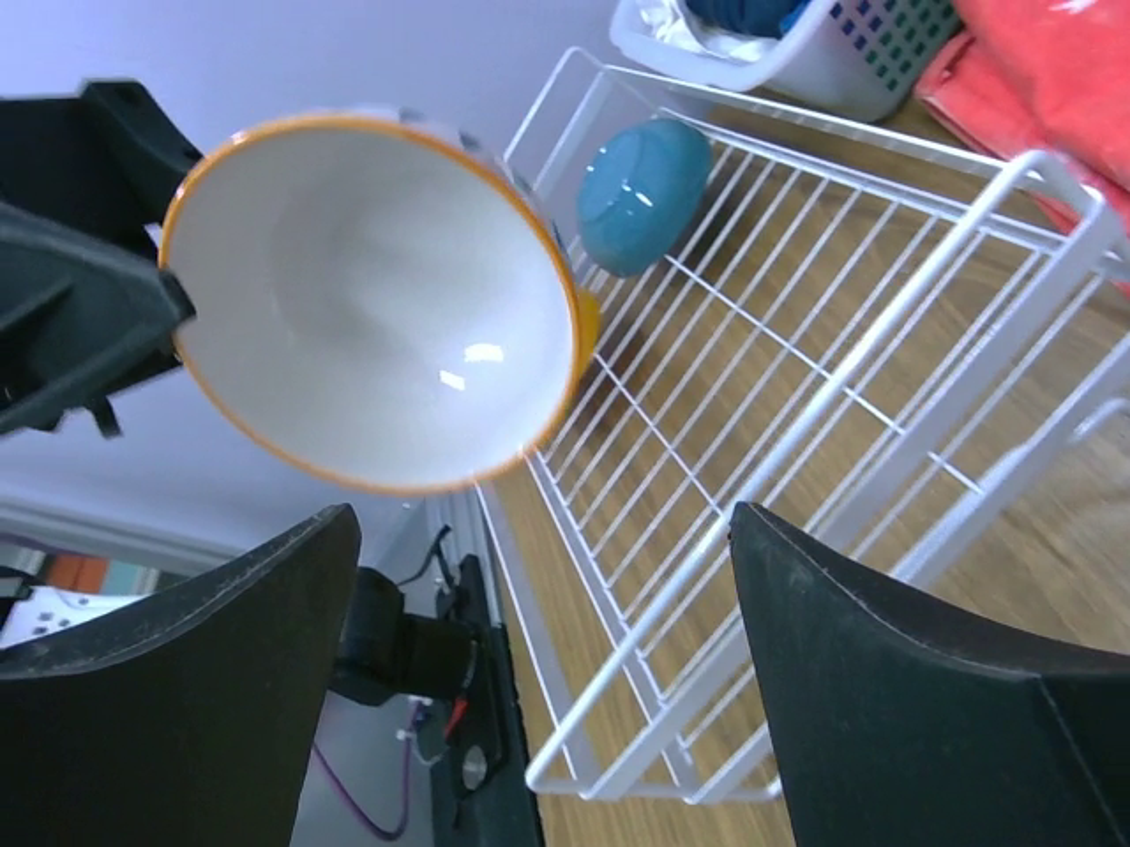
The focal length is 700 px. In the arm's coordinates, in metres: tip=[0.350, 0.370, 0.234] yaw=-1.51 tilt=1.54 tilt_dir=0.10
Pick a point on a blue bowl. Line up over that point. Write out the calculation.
Blue bowl: at (645, 180)
Spot straight below the gripper: (1008, 693)
Offset right in the image ≈ -0.065 m
Offset up in the image ≈ 0.324 m
Image right, in the arm's axes = (cos(yaw), sin(yaw)) = (cos(-1.51), sin(-1.51)) = (0.061, -0.998)
Image up, in the arm's axes = (-sin(yaw), cos(yaw)) = (0.998, 0.061)
Move = offset right · image right + offset up · image up = -0.065 · (0.061, -0.998) + 0.324 · (0.998, 0.061) = (0.319, 0.085) m
New position = tip + move = (0.350, 0.370) + (0.319, 0.085) = (0.669, 0.455) m
Length of the move = √(0.319² + 0.085²) = 0.330 m
Lined up before the move (within 0.02 m)? 0.330 ≥ 0.02, so no
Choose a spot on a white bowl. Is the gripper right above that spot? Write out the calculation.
White bowl: at (391, 334)
Spot straight below the gripper: (1008, 693)
Offset right in the image ≈ -0.043 m
Offset up in the image ≈ 0.074 m
Image right, in the arm's axes = (cos(yaw), sin(yaw)) = (cos(-1.51), sin(-1.51)) = (0.061, -0.998)
Image up, in the arm's axes = (-sin(yaw), cos(yaw)) = (0.998, 0.061)
Move = offset right · image right + offset up · image up = -0.043 · (0.061, -0.998) + 0.074 · (0.998, 0.061) = (0.071, 0.047) m
New position = tip + move = (0.350, 0.370) + (0.071, 0.047) = (0.421, 0.417) m
Length of the move = √(0.071² + 0.047²) = 0.085 m
Lined up (within 0.02 m)? 0.085 ≥ 0.02, so no
